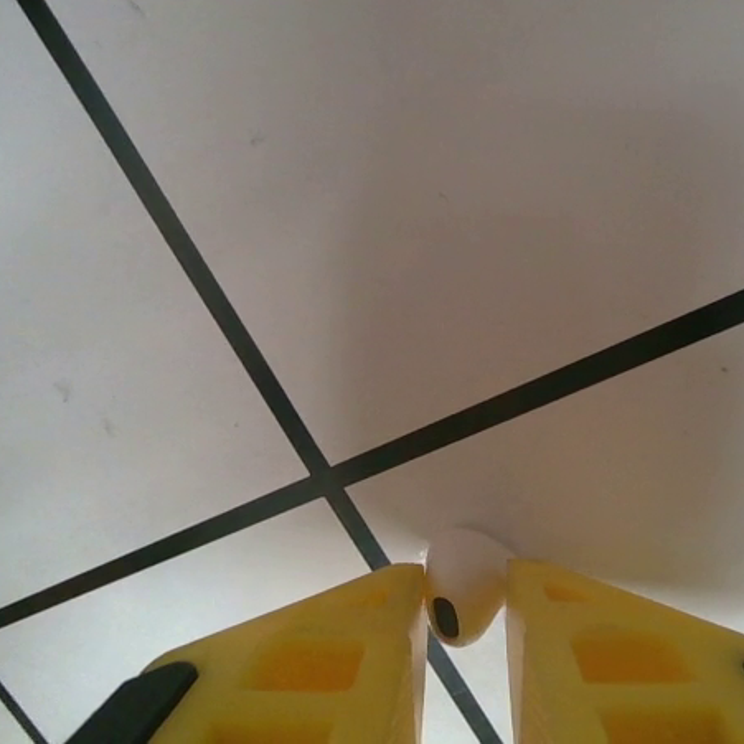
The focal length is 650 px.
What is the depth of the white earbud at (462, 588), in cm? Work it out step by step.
True size: about 1.7 cm
Endpoints: (451, 646), (475, 531)
Apparent size = sqrt((475 - 451)^2 + (646 - 531)^2) = 117 px
Distance from the camera = focal length * true size / apparent size = 650 * 1.7 / 117 = 9.4 cm
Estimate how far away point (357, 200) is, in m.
0.087
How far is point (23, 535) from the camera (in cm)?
12.2
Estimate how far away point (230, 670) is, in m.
0.063
